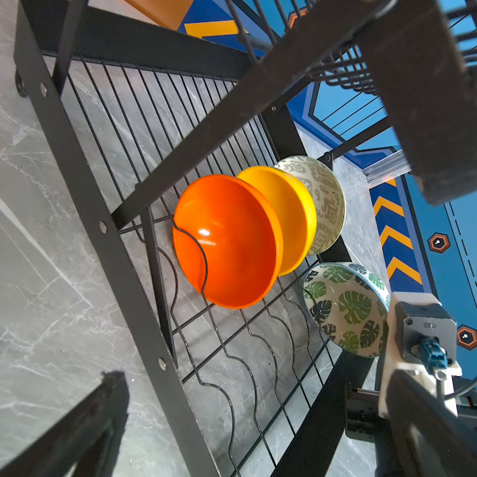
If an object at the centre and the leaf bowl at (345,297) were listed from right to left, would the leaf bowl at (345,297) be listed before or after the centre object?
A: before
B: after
A
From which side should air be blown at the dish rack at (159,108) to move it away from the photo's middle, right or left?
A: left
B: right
B
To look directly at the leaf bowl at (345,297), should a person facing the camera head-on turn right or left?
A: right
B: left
B
